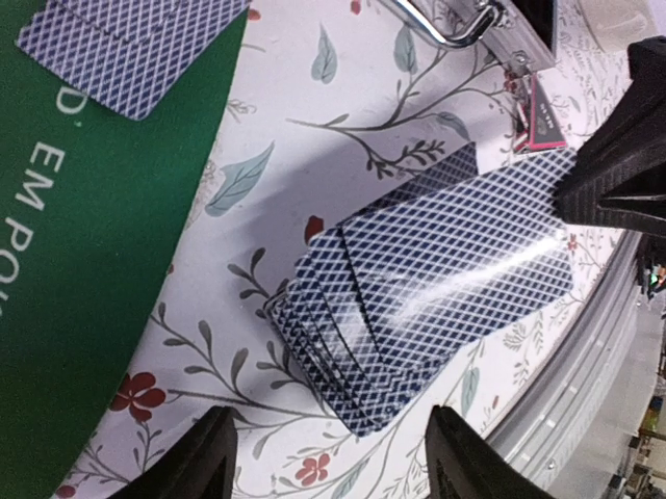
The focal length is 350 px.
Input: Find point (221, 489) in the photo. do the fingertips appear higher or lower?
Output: higher
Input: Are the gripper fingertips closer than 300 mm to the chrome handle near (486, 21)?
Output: yep
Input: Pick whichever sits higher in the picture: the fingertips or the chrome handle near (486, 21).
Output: the chrome handle near (486, 21)
